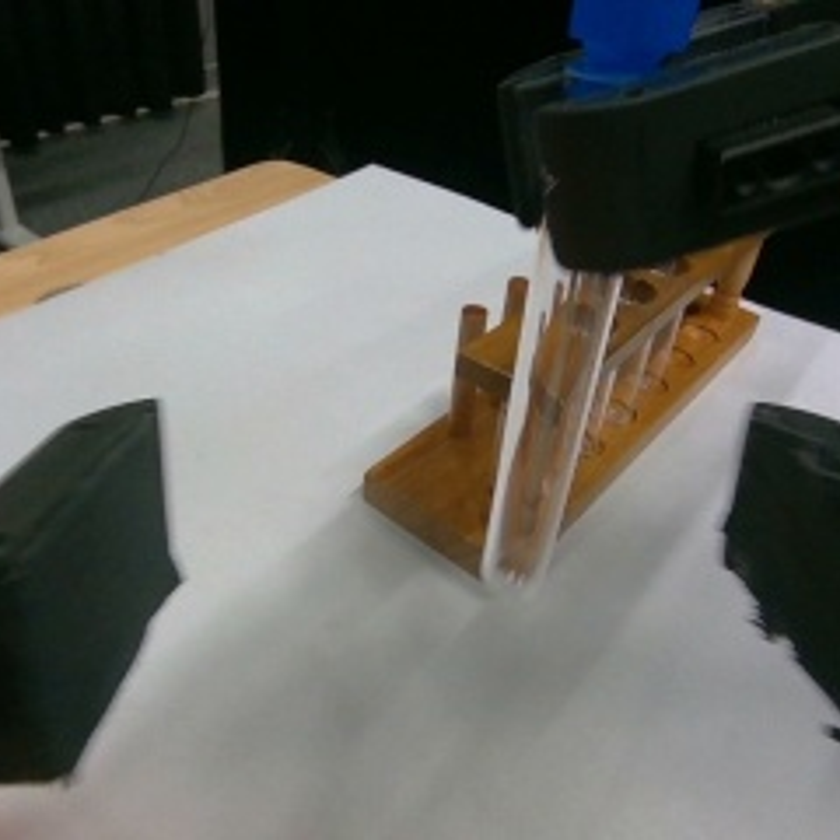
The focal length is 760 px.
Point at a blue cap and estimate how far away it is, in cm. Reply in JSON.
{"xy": [631, 33], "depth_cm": 9.7}
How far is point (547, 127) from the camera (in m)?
0.10
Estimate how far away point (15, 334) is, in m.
0.37
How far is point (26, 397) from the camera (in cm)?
33.3
